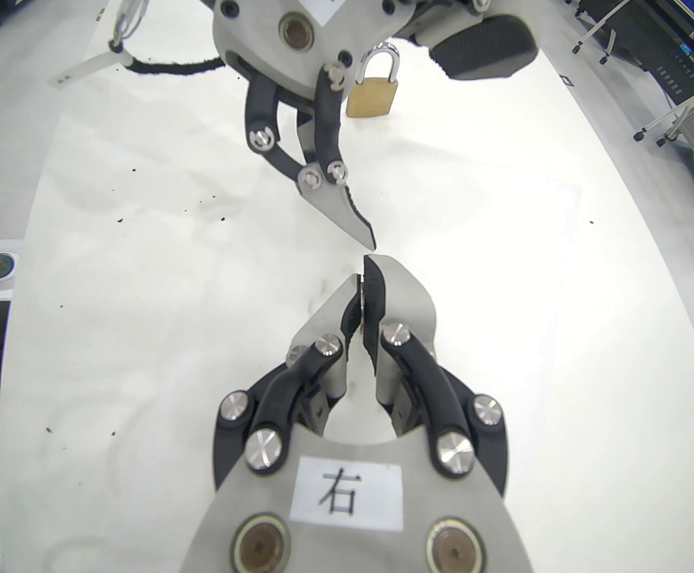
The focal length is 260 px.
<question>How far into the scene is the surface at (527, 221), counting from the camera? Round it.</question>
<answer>0.24 meters</answer>
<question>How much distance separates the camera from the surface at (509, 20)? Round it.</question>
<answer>0.11 meters</answer>
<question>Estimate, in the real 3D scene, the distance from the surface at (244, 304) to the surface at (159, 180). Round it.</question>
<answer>0.12 meters</answer>
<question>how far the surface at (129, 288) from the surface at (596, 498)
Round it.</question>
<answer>0.36 meters</answer>
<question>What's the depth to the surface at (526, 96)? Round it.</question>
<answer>0.31 meters</answer>
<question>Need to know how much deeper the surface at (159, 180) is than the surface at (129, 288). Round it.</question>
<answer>0.03 meters</answer>
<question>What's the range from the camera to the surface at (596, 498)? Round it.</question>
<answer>0.16 meters</answer>
